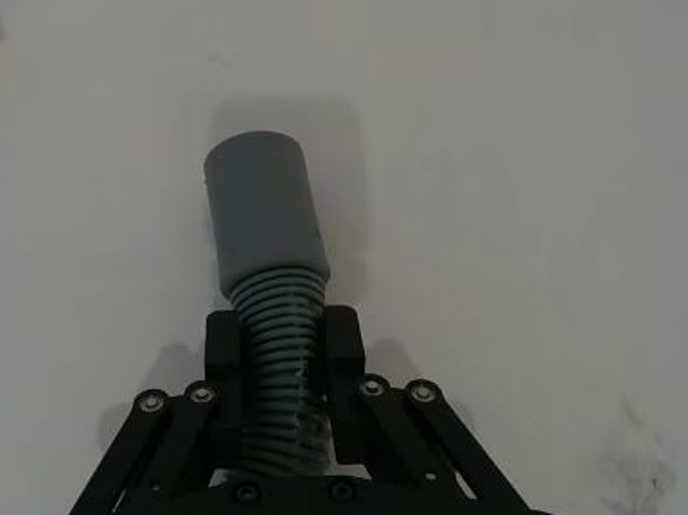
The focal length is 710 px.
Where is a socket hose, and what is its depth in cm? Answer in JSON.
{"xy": [270, 244], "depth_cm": 17.3}
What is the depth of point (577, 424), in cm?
18.2
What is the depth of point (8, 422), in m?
0.193
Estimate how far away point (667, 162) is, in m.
0.207
